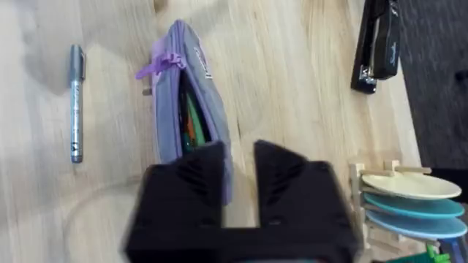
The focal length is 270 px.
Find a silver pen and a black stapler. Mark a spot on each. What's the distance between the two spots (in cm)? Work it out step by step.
Silver pen: pixel (77, 55), depth ≈ 32.4 cm
Black stapler: pixel (377, 50), depth ≈ 41.1 cm
Difference across the image ≈ 41.1 cm
Depth difference = 41.1 − 32.4 = 8.7 cm
Total distance = √(difference across the image² + depth difference²) = √(41.1² + 8.7²) = 42.0 cm
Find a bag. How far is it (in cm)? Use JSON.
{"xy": [187, 101], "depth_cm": 29.0}
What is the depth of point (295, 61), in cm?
41.6
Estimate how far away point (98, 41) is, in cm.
34.1
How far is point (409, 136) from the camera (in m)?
0.461
